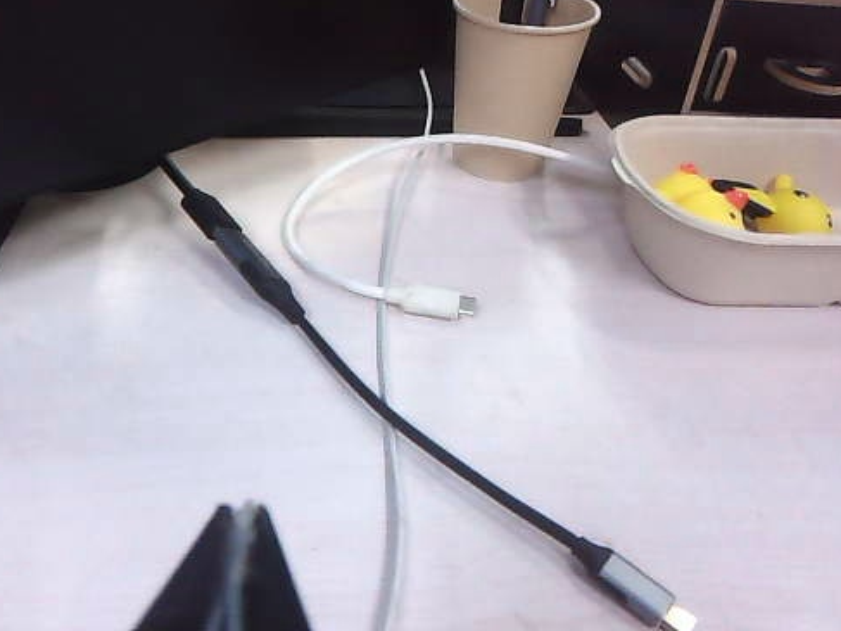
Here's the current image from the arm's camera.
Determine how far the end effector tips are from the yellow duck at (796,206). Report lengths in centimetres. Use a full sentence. The straight-line distance between the gripper tips and the yellow duck at (796,206) is 36.6 cm.
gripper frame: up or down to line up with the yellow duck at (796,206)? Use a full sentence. To aim directly at the yellow duck at (796,206), the end effector must shift, in its own frame, down.
